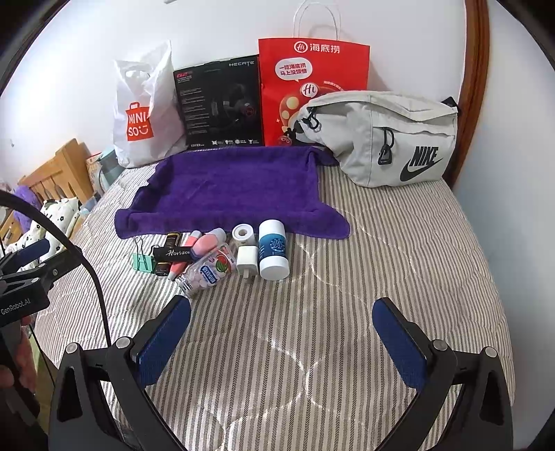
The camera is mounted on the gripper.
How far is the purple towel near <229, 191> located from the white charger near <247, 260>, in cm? around 17.5 cm
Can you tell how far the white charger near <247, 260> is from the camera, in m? around 0.258 m
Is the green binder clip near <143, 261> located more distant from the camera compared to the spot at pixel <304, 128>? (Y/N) N
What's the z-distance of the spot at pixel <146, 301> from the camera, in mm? around 243 mm
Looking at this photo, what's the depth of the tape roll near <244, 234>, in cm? around 29.0 cm
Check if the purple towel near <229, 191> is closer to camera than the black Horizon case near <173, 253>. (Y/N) N
